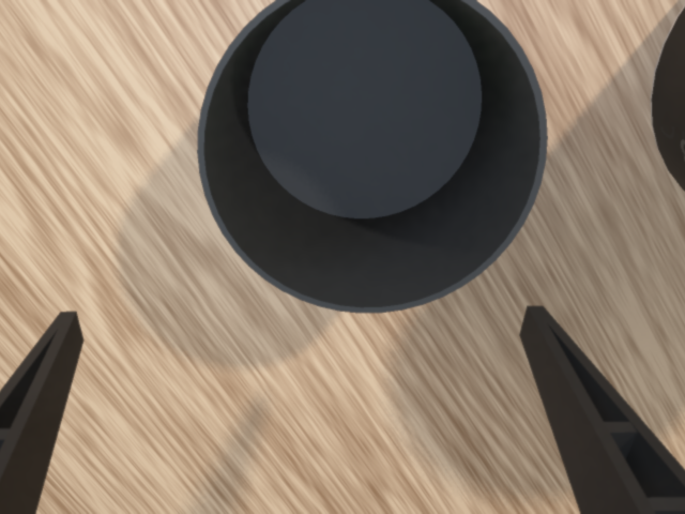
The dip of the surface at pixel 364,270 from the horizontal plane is 90°.
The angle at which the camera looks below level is 69°.
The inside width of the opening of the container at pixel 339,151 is 0.060 m.
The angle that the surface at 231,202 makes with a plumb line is 0°.
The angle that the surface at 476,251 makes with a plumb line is 0°.
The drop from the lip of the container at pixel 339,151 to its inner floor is 0.056 m.
